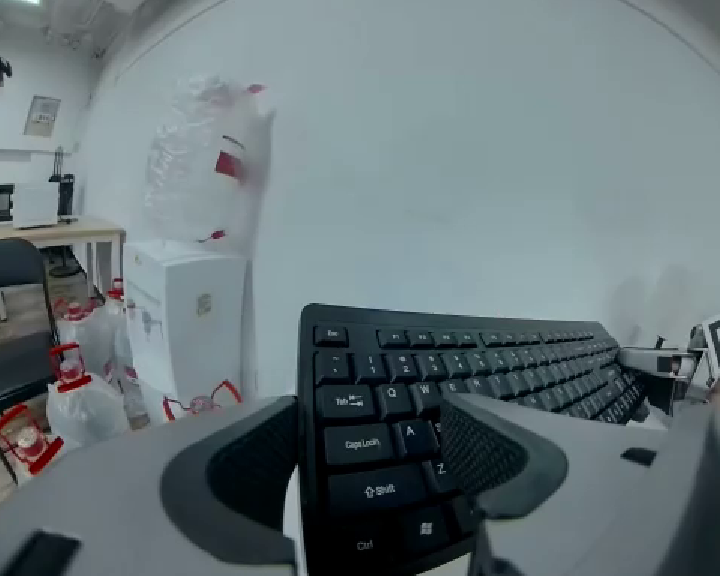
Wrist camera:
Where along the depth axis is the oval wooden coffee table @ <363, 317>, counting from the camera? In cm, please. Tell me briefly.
The camera can't see the oval wooden coffee table from here.
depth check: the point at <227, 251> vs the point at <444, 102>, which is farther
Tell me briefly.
The point at <227, 251> lies farther out.
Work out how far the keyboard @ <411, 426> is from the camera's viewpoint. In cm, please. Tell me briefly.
Estimated at 9.1 centimeters.
